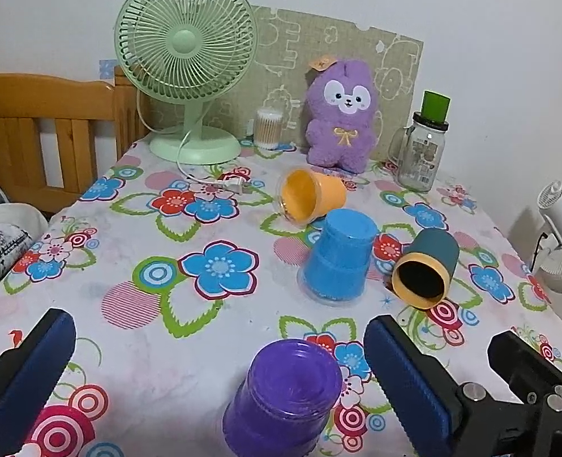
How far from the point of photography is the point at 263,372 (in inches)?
7.01

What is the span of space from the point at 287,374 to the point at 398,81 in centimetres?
67.5

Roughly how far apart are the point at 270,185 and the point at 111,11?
508mm

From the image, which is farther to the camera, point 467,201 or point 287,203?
point 467,201

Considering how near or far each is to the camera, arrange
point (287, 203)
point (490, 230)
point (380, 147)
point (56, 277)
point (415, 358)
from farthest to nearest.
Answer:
point (380, 147) > point (490, 230) > point (287, 203) > point (56, 277) > point (415, 358)

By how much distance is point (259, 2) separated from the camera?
58.2 cm

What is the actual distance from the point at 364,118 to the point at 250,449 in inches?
22.90

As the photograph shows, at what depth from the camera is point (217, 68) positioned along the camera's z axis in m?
0.474

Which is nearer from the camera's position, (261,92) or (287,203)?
(287,203)

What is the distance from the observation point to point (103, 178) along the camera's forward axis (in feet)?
1.595

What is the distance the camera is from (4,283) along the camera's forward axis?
26.7cm

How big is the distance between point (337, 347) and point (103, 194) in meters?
0.372

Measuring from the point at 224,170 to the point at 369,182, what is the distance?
27.0cm

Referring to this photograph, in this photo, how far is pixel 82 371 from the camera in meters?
0.224

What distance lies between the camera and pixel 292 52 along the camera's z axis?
0.639 meters

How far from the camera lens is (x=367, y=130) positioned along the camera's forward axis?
0.635 metres

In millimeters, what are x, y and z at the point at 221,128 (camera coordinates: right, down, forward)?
(-124, -216, 720)

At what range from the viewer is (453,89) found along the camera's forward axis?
0.675m

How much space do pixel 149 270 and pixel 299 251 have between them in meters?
0.175

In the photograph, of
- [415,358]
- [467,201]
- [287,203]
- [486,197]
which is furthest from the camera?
[486,197]

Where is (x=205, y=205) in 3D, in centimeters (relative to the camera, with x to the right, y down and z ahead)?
(-10.4, -3.1, 46.9)

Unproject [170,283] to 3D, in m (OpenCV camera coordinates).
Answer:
(-0.109, 0.056, 0.333)
